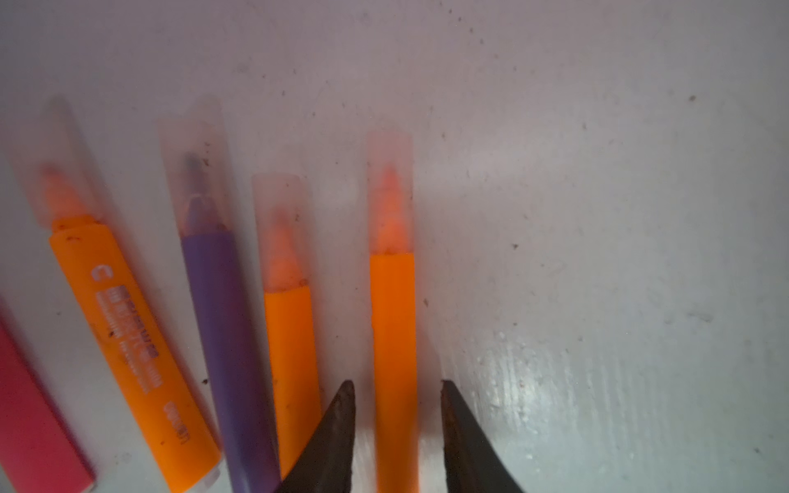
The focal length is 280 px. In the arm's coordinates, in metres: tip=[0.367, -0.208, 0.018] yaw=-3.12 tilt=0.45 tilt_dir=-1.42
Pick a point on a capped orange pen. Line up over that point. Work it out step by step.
Capped orange pen: at (392, 324)
Spot straight below the gripper: (395, 401)
Gap right in the image ≈ 0.000 m
Gap up in the image ≈ 0.026 m
Image right, in the arm's axes = (cos(yaw), sin(yaw)) = (cos(-3.12), sin(-3.12)) = (-1.000, -0.022)
Image up, in the arm's axes = (-sin(yaw), cos(yaw)) = (0.022, -1.000)
Move = gap right × image right + gap up × image up = 0.000 × (-1.000, -0.022) + 0.026 × (0.022, -1.000) = (0.001, -0.026) m
Goal = tip + move = (0.367, -0.208) + (0.001, -0.026) = (0.368, -0.234) m
Length of the move = √(0.001² + (-0.026)²) = 0.026 m
Already lined up (within 0.02 m)? 0.026 ≥ 0.02, so no
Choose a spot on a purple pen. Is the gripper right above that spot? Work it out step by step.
Purple pen: at (222, 324)
Spot straight below the gripper: (395, 401)
Gap right in the image ≈ -0.060 m
Gap up in the image ≈ 0.024 m
Image right, in the arm's axes = (cos(yaw), sin(yaw)) = (cos(-3.12), sin(-3.12)) = (-1.000, -0.022)
Image up, in the arm's axes = (-sin(yaw), cos(yaw)) = (0.022, -1.000)
Move = gap right × image right + gap up × image up = -0.060 × (-1.000, -0.022) + 0.024 × (0.022, -1.000) = (0.061, -0.023) m
Goal = tip + move = (0.367, -0.208) + (0.061, -0.023) = (0.428, -0.231) m
Length of the move = √(0.061² + (-0.023)²) = 0.065 m
Lined up (within 0.02 m)? 0.065 ≥ 0.02, so no
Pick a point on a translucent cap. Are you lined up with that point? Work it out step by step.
Translucent cap: at (389, 192)
Spot straight below the gripper: (395, 401)
Gap right in the image ≈ -0.002 m
Gap up in the image ≈ 0.067 m
Image right, in the arm's axes = (cos(yaw), sin(yaw)) = (cos(-3.12), sin(-3.12)) = (-1.000, -0.022)
Image up, in the arm's axes = (-sin(yaw), cos(yaw)) = (0.022, -1.000)
Move = gap right × image right + gap up × image up = -0.002 × (-1.000, -0.022) + 0.067 × (0.022, -1.000) = (0.003, -0.067) m
Goal = tip + move = (0.367, -0.208) + (0.003, -0.067) = (0.370, -0.275) m
Length of the move = √(0.003² + (-0.067)²) = 0.067 m
Lined up (within 0.02 m)? 0.067 ≥ 0.02, so no
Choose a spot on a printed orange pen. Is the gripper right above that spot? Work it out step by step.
Printed orange pen: at (124, 333)
Spot straight below the gripper: (395, 401)
Gap right in the image ≈ -0.095 m
Gap up in the image ≈ 0.022 m
Image right, in the arm's axes = (cos(yaw), sin(yaw)) = (cos(-3.12), sin(-3.12)) = (-1.000, -0.022)
Image up, in the arm's axes = (-sin(yaw), cos(yaw)) = (0.022, -1.000)
Move = gap right × image right + gap up × image up = -0.095 × (-1.000, -0.022) + 0.022 × (0.022, -1.000) = (0.095, -0.020) m
Goal = tip + move = (0.367, -0.208) + (0.095, -0.020) = (0.462, -0.228) m
Length of the move = √(0.095² + (-0.020)²) = 0.097 m
Lined up (within 0.02 m)? 0.097 ≥ 0.02, so no
